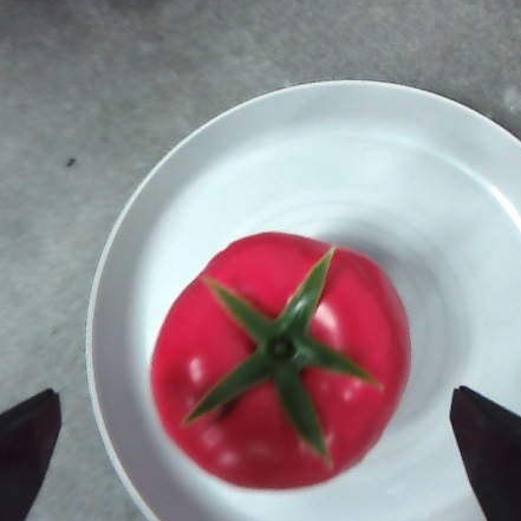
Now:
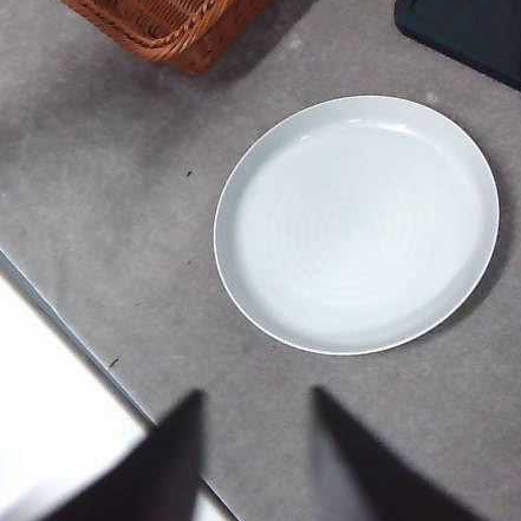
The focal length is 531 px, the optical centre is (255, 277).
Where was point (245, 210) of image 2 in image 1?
[154, 259]
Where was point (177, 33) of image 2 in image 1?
out of view
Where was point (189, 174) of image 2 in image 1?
[71, 164]
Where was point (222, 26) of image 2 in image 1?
out of view
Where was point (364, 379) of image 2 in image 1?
out of view
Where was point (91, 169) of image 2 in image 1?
out of view
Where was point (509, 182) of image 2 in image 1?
out of view
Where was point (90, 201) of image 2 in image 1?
out of view
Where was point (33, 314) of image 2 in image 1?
out of view
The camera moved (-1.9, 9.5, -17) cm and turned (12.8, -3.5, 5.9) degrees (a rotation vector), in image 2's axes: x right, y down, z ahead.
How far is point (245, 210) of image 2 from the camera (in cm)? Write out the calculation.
Match in image 1: (154, 259)
Lens distortion: small
With the camera's turn undone = (154, 259) rotated by (-12.8, 3.5, -5.9) degrees = (191, 387)
Shift in y = 387 - 210 = 177 px
Pixels from centre = 387 - 277 = 110 px
Depth = (focal length * move down - pixels from centre * move ahead) / shift = (531 * 9.5 - 110 * (-17)) / 177 = (5044.5 - (-1870)) / 177 = 6914.5 / 177 = 39.1 cm
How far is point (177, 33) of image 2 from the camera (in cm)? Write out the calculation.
Match in image 1: out of view, so can't triangulate
Depth ≈ 39.2 cm
